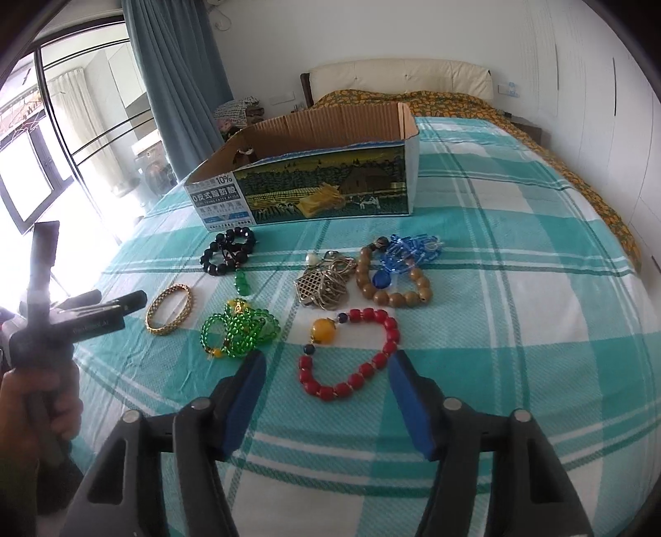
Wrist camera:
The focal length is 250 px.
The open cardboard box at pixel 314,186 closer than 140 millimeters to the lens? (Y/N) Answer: N
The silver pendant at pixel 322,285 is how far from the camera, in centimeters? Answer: 19.4 centimeters
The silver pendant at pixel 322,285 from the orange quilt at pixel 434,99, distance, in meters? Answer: 2.171 meters
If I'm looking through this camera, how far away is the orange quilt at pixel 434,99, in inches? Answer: 58.9 inches
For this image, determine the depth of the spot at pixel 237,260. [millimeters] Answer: 256 millimeters
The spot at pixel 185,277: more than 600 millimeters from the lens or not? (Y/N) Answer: N
